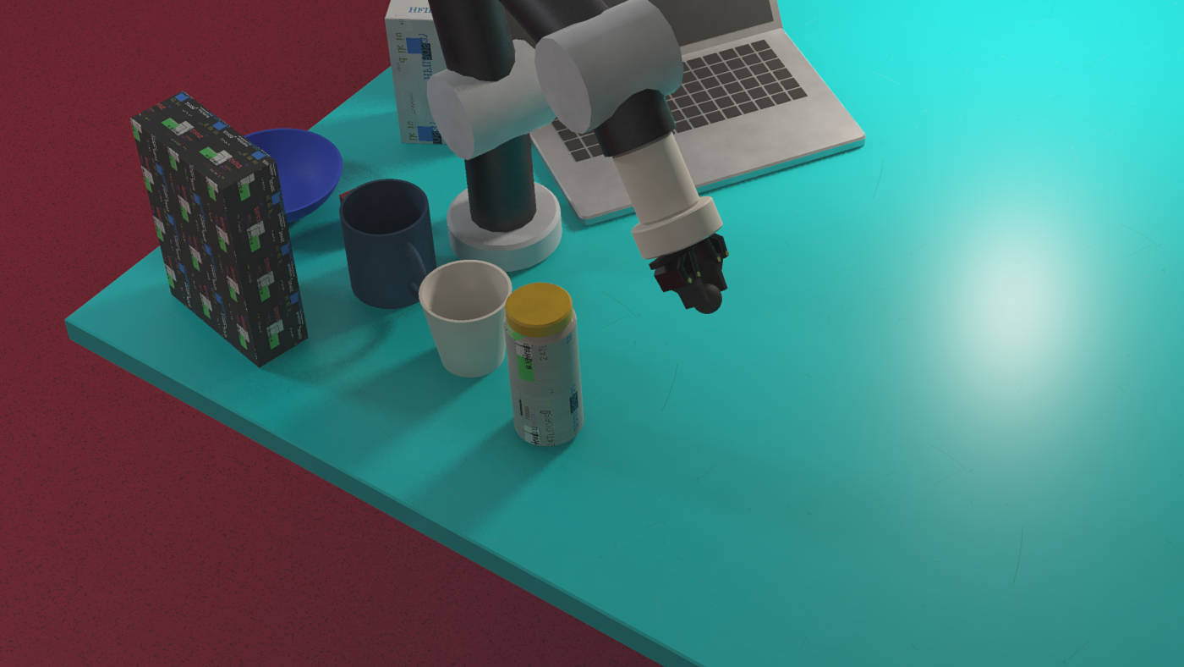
(1) For this image, determine the depth of the jar at (544, 364).
A: 3.9 feet
B: 6.7 feet
C: 11.5 feet
D: 19.8 feet
Solution: B: 6.7 feet
(2) Give me the depth of the surface at (647, 155).
A: 6.4 feet
B: 13.0 feet
C: 3.1 feet
D: 26.4 feet
Solution: A: 6.4 feet
(3) The cup at (467, 315) to the box at (221, 227), how far?
A: 0.8 feet
B: 1.5 feet
C: 0.5 feet
Solution: A: 0.8 feet
